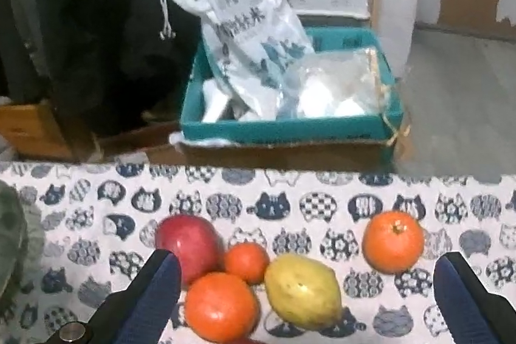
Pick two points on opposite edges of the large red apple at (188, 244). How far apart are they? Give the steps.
Actual span ≈ 6.3 cm
Edges: (171, 215), (206, 273)
Span in pixels = √((206 - 171)² + (273 - 215)²) = 68 px
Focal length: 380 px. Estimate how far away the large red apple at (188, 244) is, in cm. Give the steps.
Depth = focal length × actual span / span in pixels = 380 × 6.3 / 68 = 35.2 cm
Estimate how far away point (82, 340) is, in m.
0.066
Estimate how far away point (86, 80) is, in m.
0.616
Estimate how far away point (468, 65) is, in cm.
139.3
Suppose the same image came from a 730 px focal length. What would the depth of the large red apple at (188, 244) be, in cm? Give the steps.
Depth = focal length × actual span / span in pixels = 730 × 6.3 / 68 = 67.6 cm
